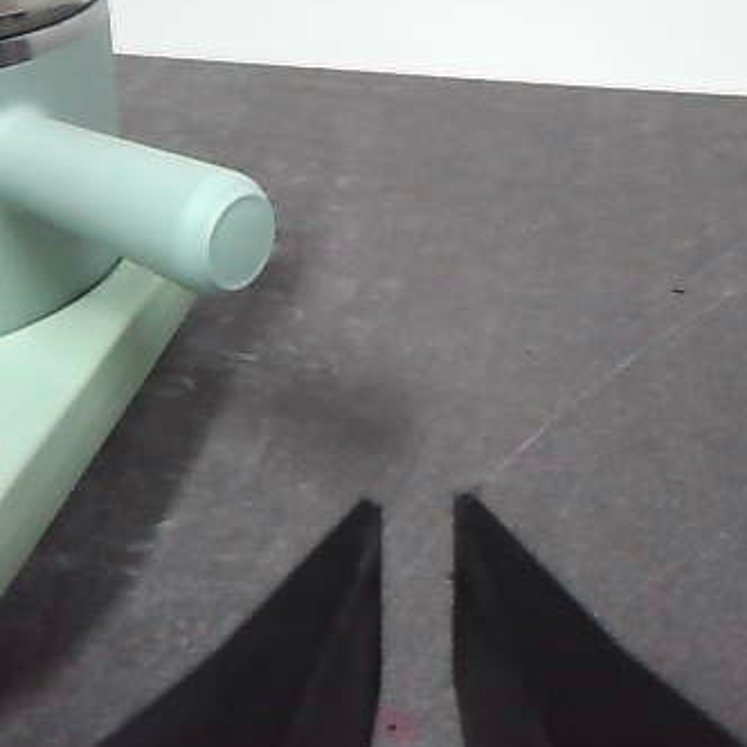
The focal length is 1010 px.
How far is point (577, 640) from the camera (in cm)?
8.7
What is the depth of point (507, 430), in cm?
36.5
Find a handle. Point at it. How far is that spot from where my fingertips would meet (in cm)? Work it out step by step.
Where the fingertips would meet: pixel (422, 532), depth ≈ 12.3 cm
Handle: pixel (187, 219), depth ≈ 24.0 cm
Ahead = object depth − fingertip depth = 24.0 − 12.3 = 11.7 cm
Right of the fingertips ≈ -5.4 cm
Down from the fingertips ≈ -4.6 cm
Straight-line distance = √(ahead² + right² + down²) = √(11.7² + (-5.4)² + (-4.6)²) = 13.7 cm
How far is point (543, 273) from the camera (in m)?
0.474
